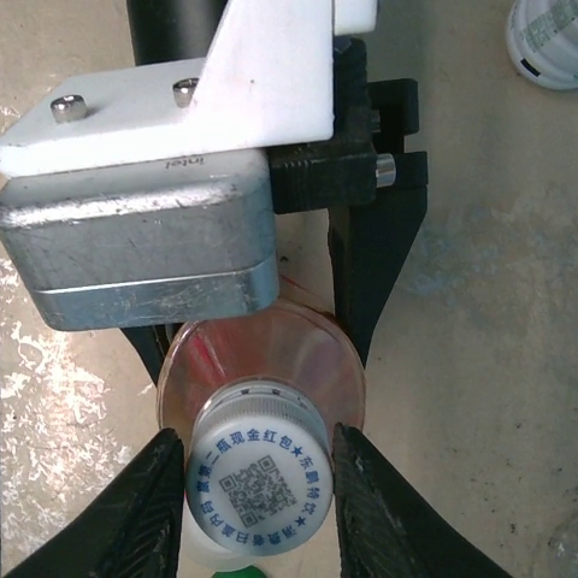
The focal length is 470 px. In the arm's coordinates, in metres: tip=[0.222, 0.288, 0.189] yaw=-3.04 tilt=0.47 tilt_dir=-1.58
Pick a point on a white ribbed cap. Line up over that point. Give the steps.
White ribbed cap: at (259, 484)
Spot straight below the gripper: (254, 447)
Offset right in the image ≈ 0.001 m
Offset up in the image ≈ -0.006 m
Image right, in the arm's axes = (cos(yaw), sin(yaw)) = (cos(-3.04), sin(-3.04)) = (-0.995, -0.101)
Image up, in the arm's axes = (-sin(yaw), cos(yaw)) = (0.101, -0.995)
Move = offset right × image right + offset up × image up = 0.001 × (-0.995, -0.101) + (-0.006) × (0.101, -0.995) = (-0.002, 0.006) m
New position = tip + move = (0.222, 0.288) + (-0.002, 0.006) = (0.220, 0.294) m
Distance to move = √((-0.002)² + 0.006²) = 0.006 m
Lined up to begin with (within 0.02 m)? 0.006 < 0.02, so yes
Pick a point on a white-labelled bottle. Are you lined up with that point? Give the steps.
White-labelled bottle: at (564, 42)
Spot straight below the gripper: (254, 447)
Offset right in the image ≈ 0.168 m
Offset up in the image ≈ 0.154 m
Image right, in the arm's axes = (cos(yaw), sin(yaw)) = (cos(-3.04), sin(-3.04)) = (-0.995, -0.101)
Image up, in the arm's axes = (-sin(yaw), cos(yaw)) = (0.101, -0.995)
Move = offset right × image right + offset up × image up = 0.168 × (-0.995, -0.101) + 0.154 × (0.101, -0.995) = (-0.152, -0.170) m
New position = tip + move = (0.222, 0.288) + (-0.152, -0.170) = (0.070, 0.118) m
Distance to move = √((-0.152)² + (-0.170)²) = 0.228 m
Lined up (within 0.02 m)? 0.228 ≥ 0.02, so no
